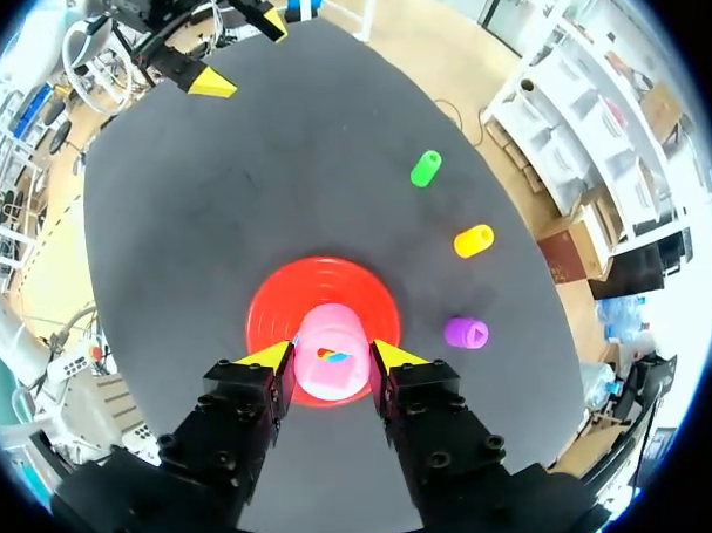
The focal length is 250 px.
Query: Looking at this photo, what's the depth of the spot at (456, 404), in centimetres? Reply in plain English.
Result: The camera is separated from the spot at (456, 404) by 7.0 cm.
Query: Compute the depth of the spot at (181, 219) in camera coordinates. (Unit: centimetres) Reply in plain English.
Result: The range from the camera to the spot at (181, 219) is 27.7 cm.
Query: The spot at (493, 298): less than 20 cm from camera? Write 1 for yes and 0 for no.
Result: 0
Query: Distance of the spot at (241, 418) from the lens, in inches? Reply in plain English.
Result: The z-distance from the camera to the spot at (241, 418) is 2.4 in.
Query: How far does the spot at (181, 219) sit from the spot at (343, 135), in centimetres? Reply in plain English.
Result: Straight-line distance, the spot at (343, 135) to the spot at (181, 219): 25.9 cm.
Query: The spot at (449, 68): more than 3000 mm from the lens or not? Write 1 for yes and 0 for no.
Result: 0
